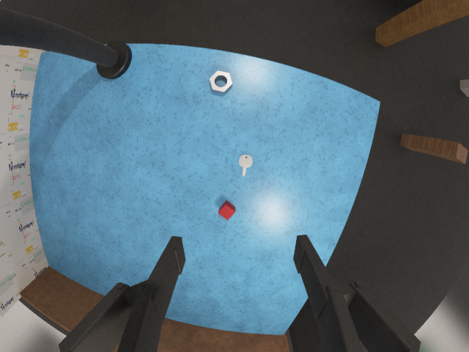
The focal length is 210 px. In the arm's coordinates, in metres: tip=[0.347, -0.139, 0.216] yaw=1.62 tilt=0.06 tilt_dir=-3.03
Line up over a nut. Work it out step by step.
Nut: pixel (220, 75)
Going straight down, the gripper lands at: (238, 167)
Gap right in the image ~ -0.032 m
Gap up in the image ~ 0.183 m
Image right, in the arm's axes = (cos(yaw), sin(yaw)) = (cos(1.62), sin(1.62)) = (-0.049, 0.999)
Image up, in the arm's axes = (-sin(yaw), cos(yaw)) = (-0.999, -0.049)
Move = gap right * image right + gap up * image up = -0.032 * (-0.049, 0.999) + 0.183 * (-0.999, -0.049) = (-0.181, -0.041) m
New position = tip + move = (0.347, -0.139) + (-0.181, -0.041) = (0.166, -0.180) m
Distance to move = sqrt((-0.181)**2 + (-0.041)**2) = 0.186 m
Lined up already (within 0.02 m)? 0.186 >= 0.02, so no
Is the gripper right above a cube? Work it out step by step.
Cube: pixel (226, 210)
Going straight down, the gripper lands at: (238, 167)
Gap right in the image ~ -0.025 m
Gap up in the image ~ -0.083 m
Image right, in the arm's axes = (cos(yaw), sin(yaw)) = (cos(1.62), sin(1.62)) = (-0.049, 0.999)
Image up, in the arm's axes = (-sin(yaw), cos(yaw)) = (-0.999, -0.049)
Move = gap right * image right + gap up * image up = -0.025 * (-0.049, 0.999) + (-0.083) * (-0.999, -0.049) = (0.084, -0.021) m
New position = tip + move = (0.347, -0.139) + (0.084, -0.021) = (0.431, -0.160) m
Distance to move = sqrt(0.084**2 + (-0.021)**2) = 0.087 m
Lined up (within 0.02 m)? 0.087 >= 0.02, so no
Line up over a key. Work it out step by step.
Key: pixel (245, 162)
Going straight down, the gripper lands at: (238, 167)
Gap right in the image ~ 0.013 m
Gap up in the image ~ 0.011 m
Image right, in the arm's axes = (cos(yaw), sin(yaw)) = (cos(1.62), sin(1.62)) = (-0.049, 0.999)
Image up, in the arm's axes = (-sin(yaw), cos(yaw)) = (-0.999, -0.049)
Move = gap right * image right + gap up * image up = 0.013 * (-0.049, 0.999) + 0.011 * (-0.999, -0.049) = (-0.012, 0.012) m
New position = tip + move = (0.347, -0.139) + (-0.012, 0.012) = (0.335, -0.127) m
Distance to move = sqrt((-0.012)**2 + 0.012**2) = 0.017 m
Lined up already (within 0.02 m)? 0.017 < 0.02, so yes
